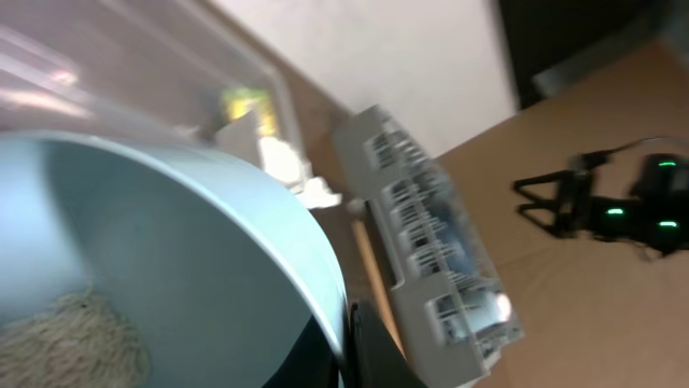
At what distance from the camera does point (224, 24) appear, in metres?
Looks like 0.500 metres.

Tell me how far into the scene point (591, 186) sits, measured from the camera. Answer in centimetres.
Its depth is about 53.2 centimetres.

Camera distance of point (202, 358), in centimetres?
Close to 13.7 centimetres.

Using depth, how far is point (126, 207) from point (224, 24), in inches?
It comes to 18.0 inches.

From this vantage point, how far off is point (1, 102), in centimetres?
Roughly 20.6 centimetres.

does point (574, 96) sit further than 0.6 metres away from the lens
yes

